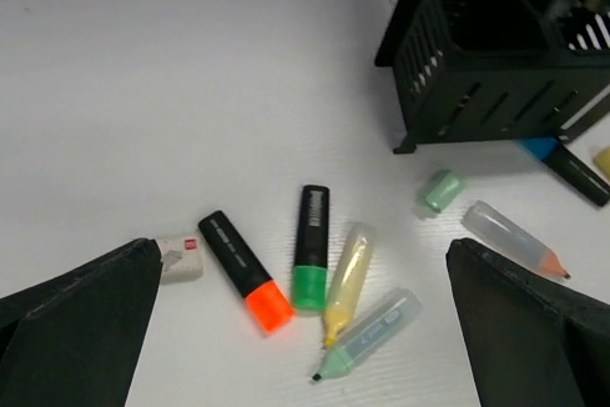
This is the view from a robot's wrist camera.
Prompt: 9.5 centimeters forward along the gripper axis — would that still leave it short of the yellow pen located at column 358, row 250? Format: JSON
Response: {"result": true}

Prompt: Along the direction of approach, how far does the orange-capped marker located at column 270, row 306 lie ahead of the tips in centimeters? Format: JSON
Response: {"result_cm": 8.3}

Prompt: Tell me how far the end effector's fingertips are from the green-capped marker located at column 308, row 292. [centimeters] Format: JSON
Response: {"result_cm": 23.3}

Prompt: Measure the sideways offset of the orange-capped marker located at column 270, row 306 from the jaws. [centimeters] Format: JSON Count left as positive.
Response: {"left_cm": 3.2}

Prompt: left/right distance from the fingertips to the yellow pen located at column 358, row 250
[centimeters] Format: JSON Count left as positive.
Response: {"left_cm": -3.6}

